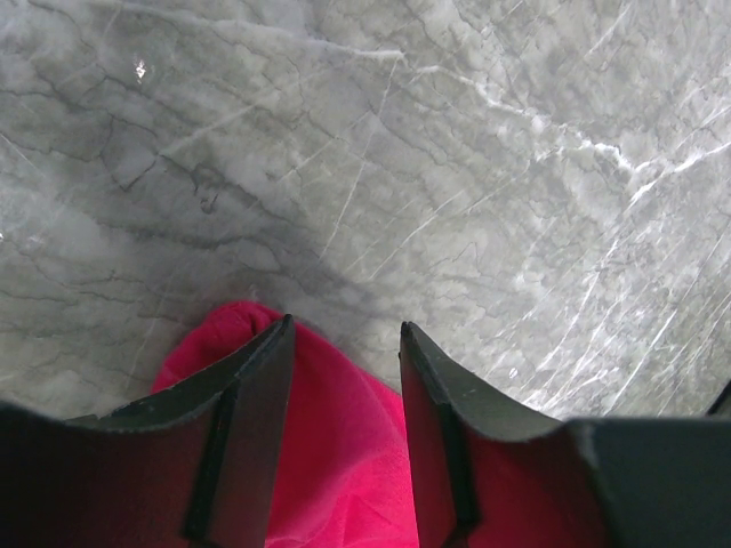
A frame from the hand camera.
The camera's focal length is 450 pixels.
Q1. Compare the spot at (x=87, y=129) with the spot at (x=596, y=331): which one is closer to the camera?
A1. the spot at (x=87, y=129)

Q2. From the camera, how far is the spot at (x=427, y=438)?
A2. 8.6 cm

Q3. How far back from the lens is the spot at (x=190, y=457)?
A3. 6.4 cm

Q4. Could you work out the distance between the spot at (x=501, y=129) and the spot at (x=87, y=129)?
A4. 13.6 cm

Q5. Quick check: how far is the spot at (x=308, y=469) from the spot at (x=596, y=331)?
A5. 20.0 cm

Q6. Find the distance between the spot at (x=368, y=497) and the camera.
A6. 20.7 cm

